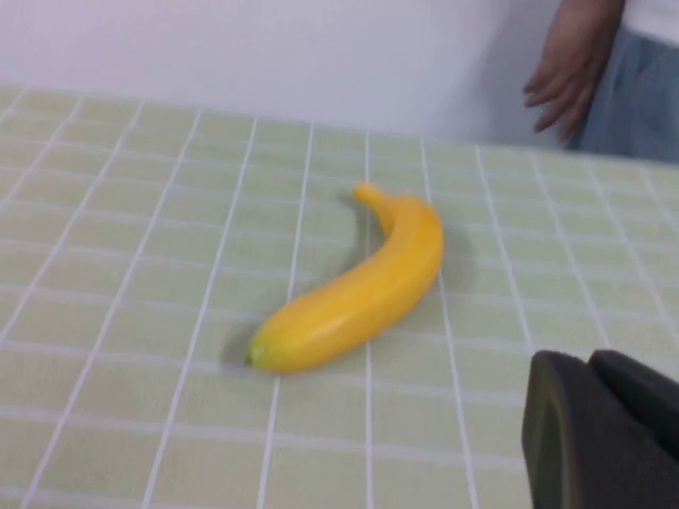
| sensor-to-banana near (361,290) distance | 350 millimetres |
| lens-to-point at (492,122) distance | 751 millimetres |
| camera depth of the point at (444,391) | 339 millimetres |
